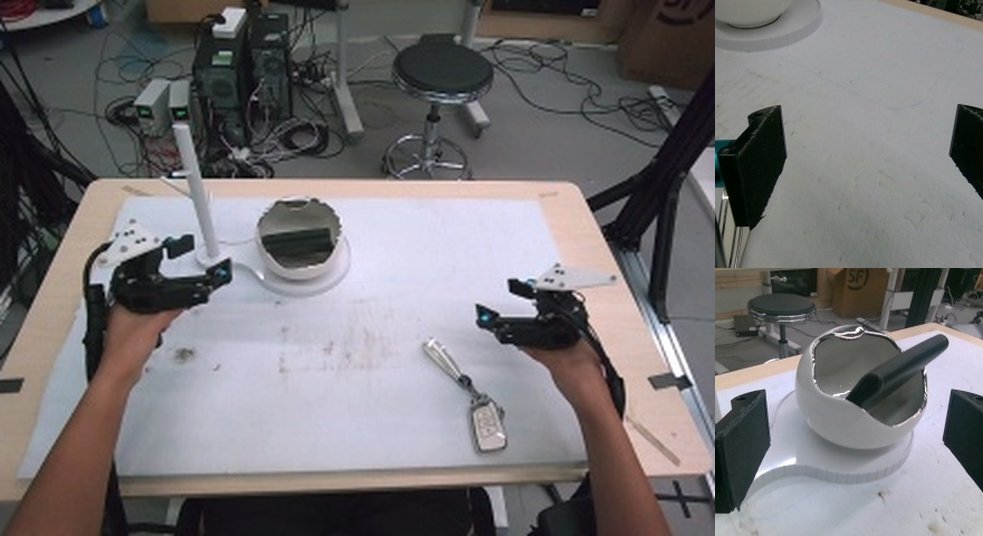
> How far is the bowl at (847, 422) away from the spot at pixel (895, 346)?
approximately 12.6 centimeters
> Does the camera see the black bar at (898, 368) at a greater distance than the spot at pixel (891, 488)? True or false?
false
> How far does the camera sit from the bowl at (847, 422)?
approximately 20.3 centimeters
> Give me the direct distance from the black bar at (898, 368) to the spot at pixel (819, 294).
approximately 291.8 centimeters
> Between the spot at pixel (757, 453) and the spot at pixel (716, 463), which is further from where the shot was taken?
the spot at pixel (757, 453)
